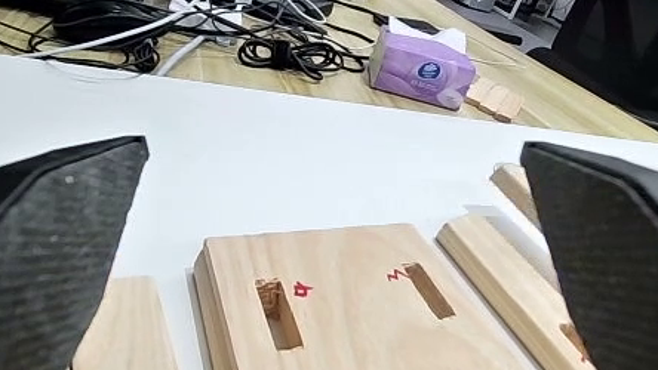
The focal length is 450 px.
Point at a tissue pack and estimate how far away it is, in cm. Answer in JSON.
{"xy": [412, 67], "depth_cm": 57.7}
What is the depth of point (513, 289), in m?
0.281
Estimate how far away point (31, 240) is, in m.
0.060
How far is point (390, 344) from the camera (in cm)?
21.7
